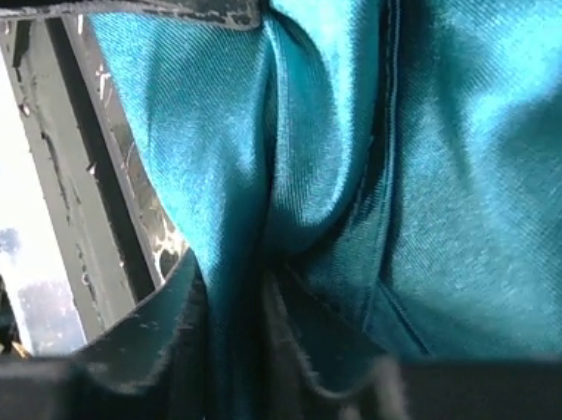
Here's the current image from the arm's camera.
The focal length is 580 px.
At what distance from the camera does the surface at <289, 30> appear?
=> Around 4.1 in
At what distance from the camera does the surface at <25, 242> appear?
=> Around 20.1 in
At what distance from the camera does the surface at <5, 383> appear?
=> Around 1.3 in
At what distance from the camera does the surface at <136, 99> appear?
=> Around 4.7 in
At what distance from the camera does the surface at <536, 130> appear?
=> Around 3.4 in
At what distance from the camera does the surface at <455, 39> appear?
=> Around 3.7 in
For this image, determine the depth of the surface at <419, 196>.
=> Around 4.2 in
